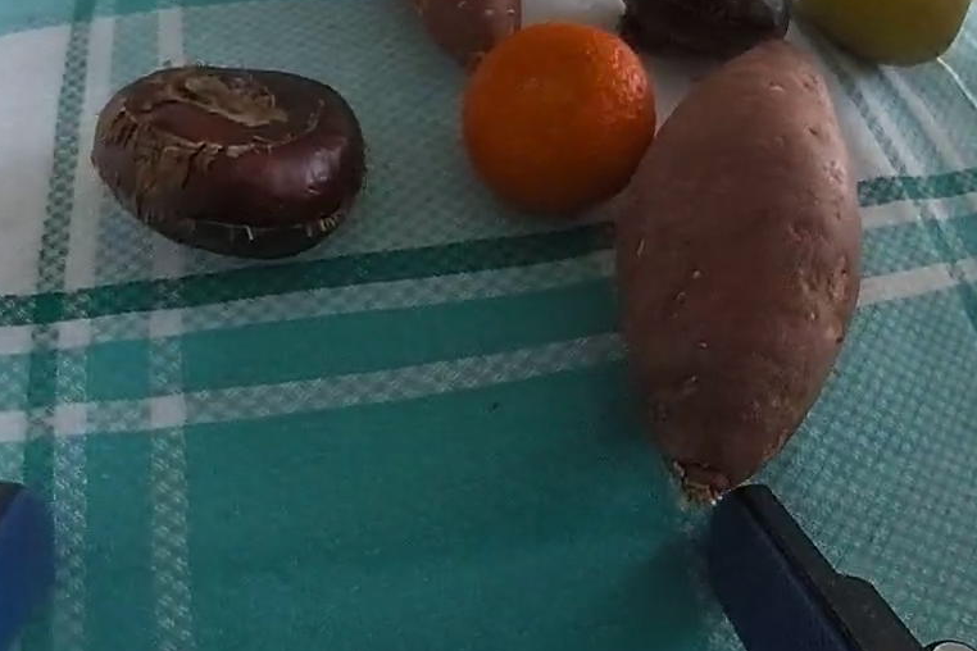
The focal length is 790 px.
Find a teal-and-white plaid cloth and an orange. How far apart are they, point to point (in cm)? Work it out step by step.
Teal-and-white plaid cloth: at (330, 509), depth ≈ 11.2 cm
Orange: at (559, 117), depth ≈ 12.5 cm
Difference in the image plane ≈ 7.0 cm
Depth difference = 12.5 - 11.2 = 1.3 cm
Distance = sqrt(difference in the image plane^2 + depth difference^2) = sqrt(7.0^2 + 1.3^2) = 7.1 cm
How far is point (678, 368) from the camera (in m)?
0.100
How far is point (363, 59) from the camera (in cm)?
16.6
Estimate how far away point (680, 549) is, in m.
0.107
